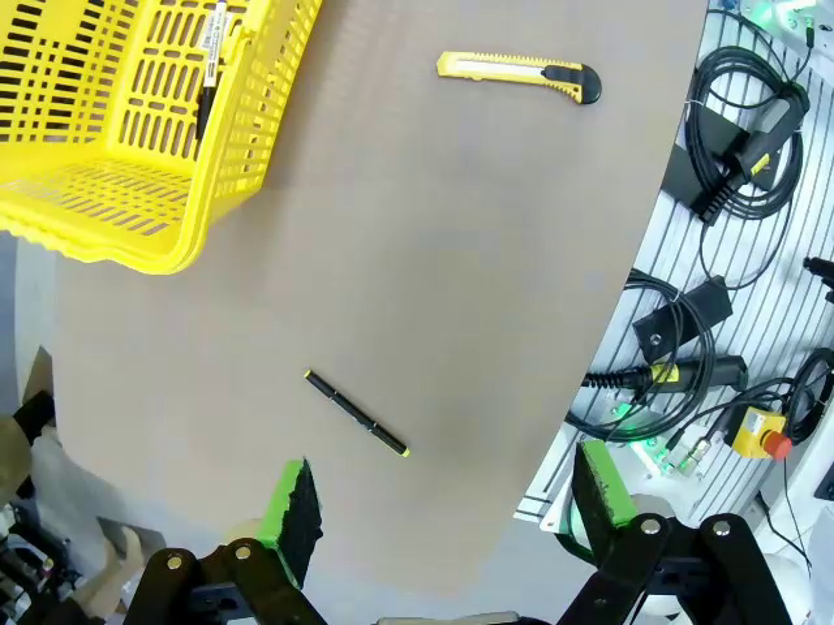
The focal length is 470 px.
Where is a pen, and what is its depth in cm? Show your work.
Location: (329, 391)
Edge pixels: (305, 373), (408, 455)
Size in pixels = √((408 − 305)² + (455 − 373)²) = 132 px
Real size ≈ 13.5 cm
Depth = focal length × real size ÷ size in pixels = 470 × 13.5 ÷ 132 = 48.1 cm
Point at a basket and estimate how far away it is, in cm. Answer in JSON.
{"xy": [108, 179], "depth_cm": 32.4}
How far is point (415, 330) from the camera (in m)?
0.441
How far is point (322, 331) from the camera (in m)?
0.444
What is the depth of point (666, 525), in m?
0.089
